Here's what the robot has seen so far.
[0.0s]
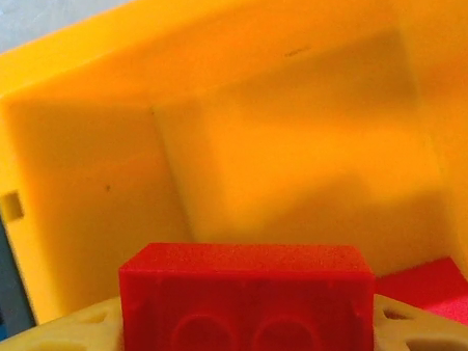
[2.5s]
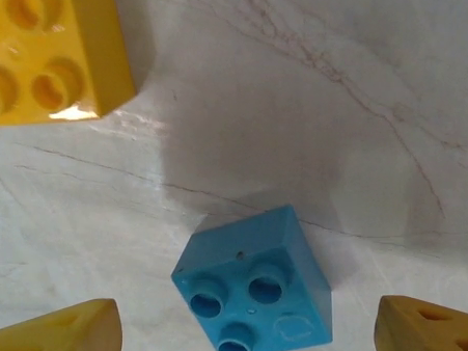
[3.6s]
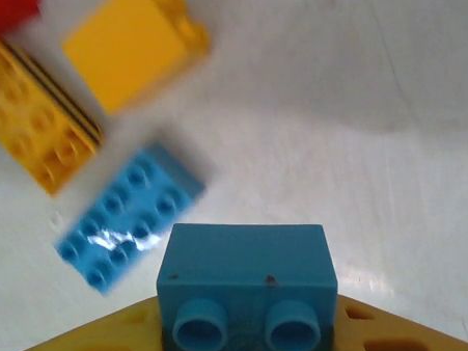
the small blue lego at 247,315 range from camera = 2.9in
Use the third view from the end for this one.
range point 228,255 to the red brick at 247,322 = 0.5in
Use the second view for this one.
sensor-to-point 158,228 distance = 4.8in
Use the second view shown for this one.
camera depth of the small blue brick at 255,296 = 3.8in
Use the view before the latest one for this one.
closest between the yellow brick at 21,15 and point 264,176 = the yellow brick at 21,15
